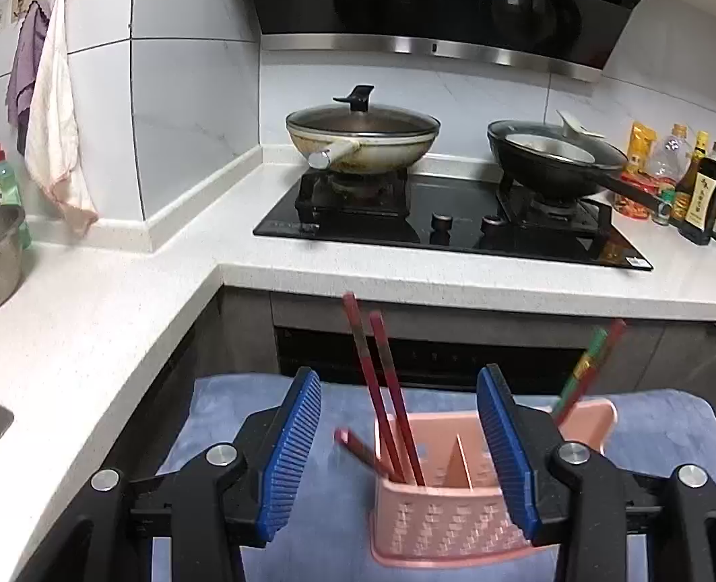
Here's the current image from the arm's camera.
Operator: Range to the pink utensil caddy at x=450, y=515, in centimetres? Roughly is fine. Leave out the unit.
Robot: 25
Operator: What's the z-distance of the surface at x=554, y=444 from the camera, in centimetres? Roughly is fine. Leave out the unit.
Robot: 8
Operator: Answer this for the image: the surface at x=184, y=337 closer to the camera than the surface at x=313, y=121? (yes/no)
Robot: yes
